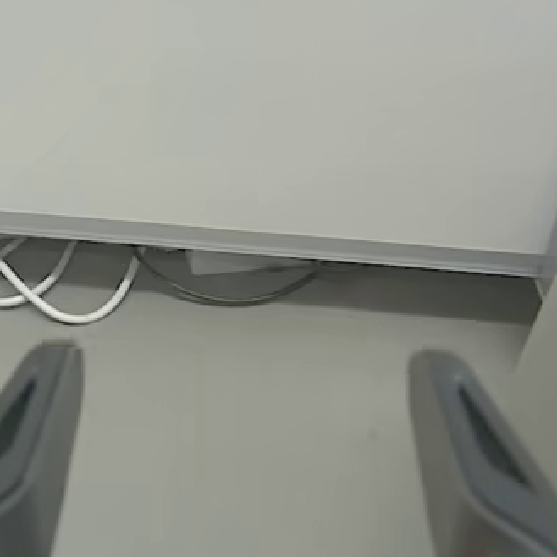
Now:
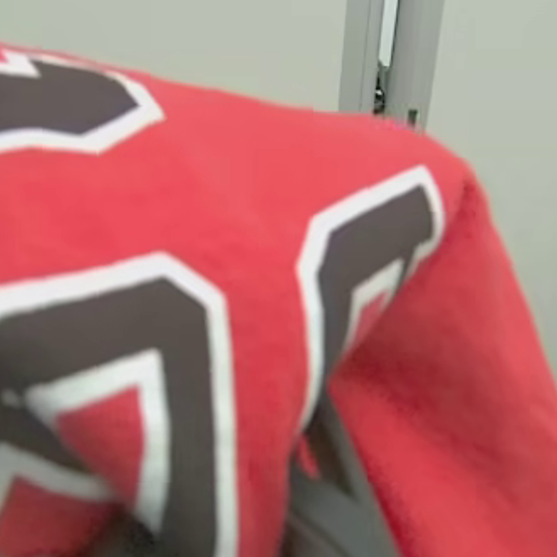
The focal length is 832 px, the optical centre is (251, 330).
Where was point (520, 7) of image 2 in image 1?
out of view
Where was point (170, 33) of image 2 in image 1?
out of view
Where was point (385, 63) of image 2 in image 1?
out of view
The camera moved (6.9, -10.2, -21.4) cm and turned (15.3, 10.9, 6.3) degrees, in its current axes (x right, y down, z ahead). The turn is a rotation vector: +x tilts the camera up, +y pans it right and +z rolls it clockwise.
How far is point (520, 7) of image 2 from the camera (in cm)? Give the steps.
In image 1: out of view, so can't triangulate
Estimated depth ≈ 67.7 cm
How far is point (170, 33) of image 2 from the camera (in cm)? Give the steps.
In image 1: out of view, so can't triangulate
Estimated depth ≈ 65.6 cm
